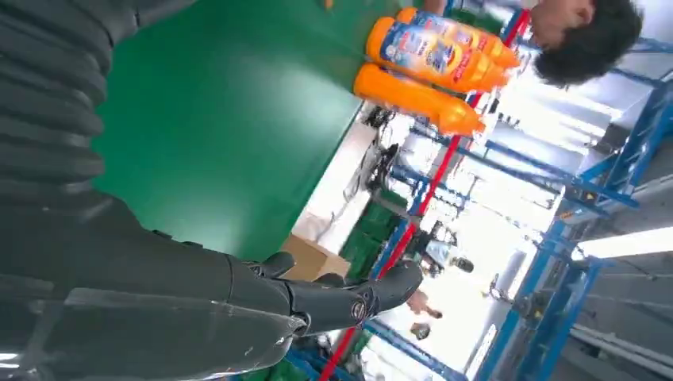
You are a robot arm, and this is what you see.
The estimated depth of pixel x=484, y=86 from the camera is 64.4 centimeters.
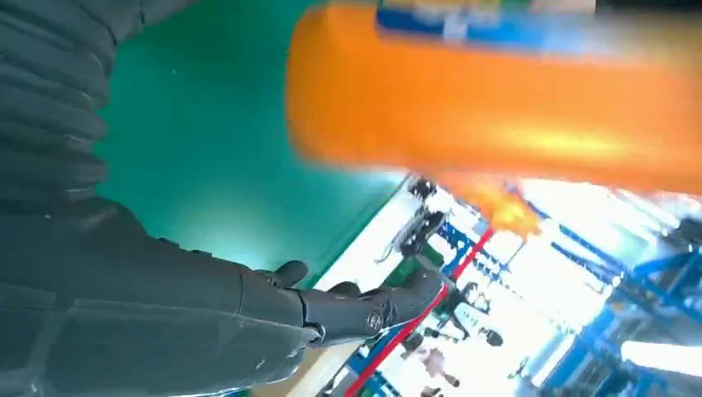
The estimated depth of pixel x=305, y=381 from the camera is 71.8 centimeters.
